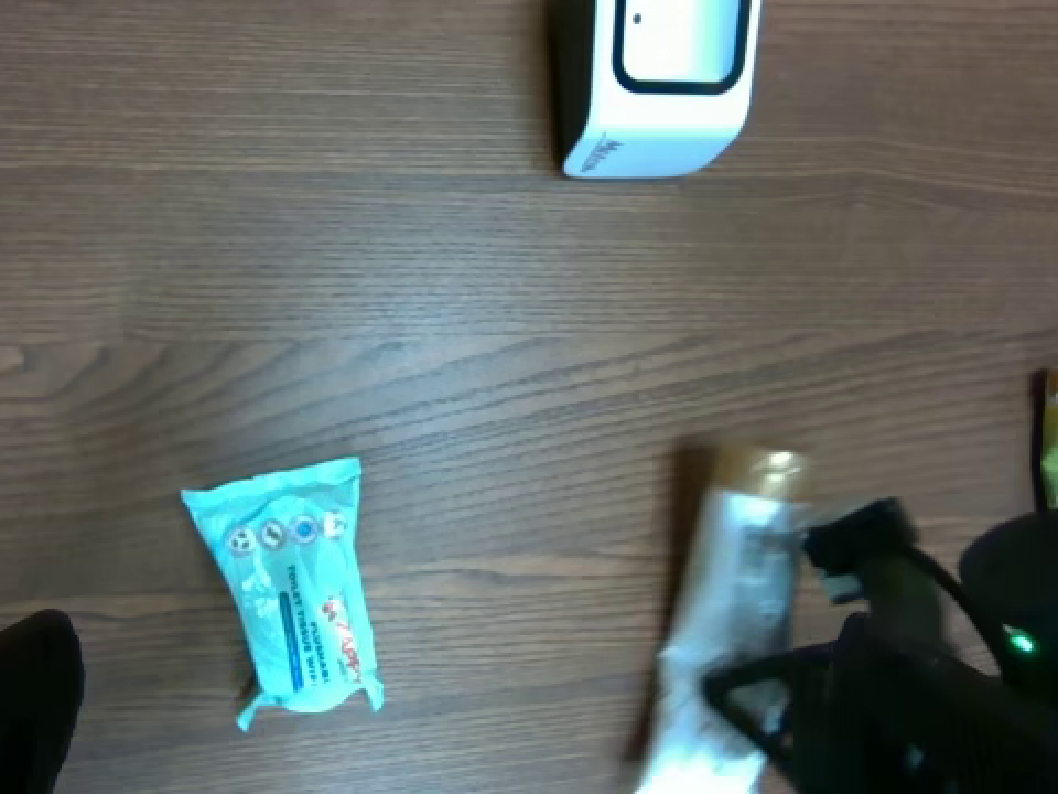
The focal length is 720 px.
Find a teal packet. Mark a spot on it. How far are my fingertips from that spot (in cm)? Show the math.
Where the fingertips would meet: pixel (438, 652), depth ≈ 9.5 cm
Teal packet: pixel (276, 519), depth ≈ 35.0 cm
Ahead = object depth − fingertip depth = 35.0 − 9.5 = 25.5 cm
Right of the fingertips ≈ -8.2 cm
Down from the fingertips ≈ 2.5 cm
Total distance = √(ahead² + right² + down²) = √(25.5² + (-8.2)² + 2.5²) = 26.9 cm
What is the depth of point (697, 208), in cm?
42.8
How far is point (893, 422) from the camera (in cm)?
45.2
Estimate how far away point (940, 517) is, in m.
0.457
